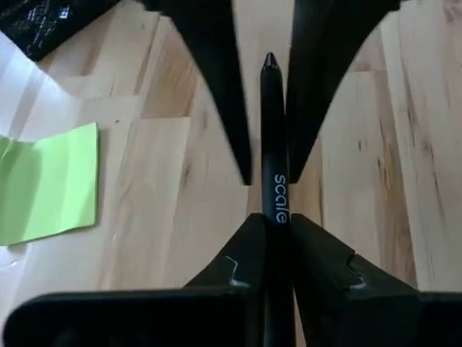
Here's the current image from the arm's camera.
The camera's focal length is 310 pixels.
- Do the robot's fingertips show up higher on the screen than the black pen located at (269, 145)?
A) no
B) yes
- A) no
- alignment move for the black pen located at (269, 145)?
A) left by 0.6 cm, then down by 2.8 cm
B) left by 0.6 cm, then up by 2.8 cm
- B) left by 0.6 cm, then up by 2.8 cm
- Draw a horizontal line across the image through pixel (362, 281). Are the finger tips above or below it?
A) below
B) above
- B) above
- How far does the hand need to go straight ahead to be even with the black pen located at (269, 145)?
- 1.0 cm
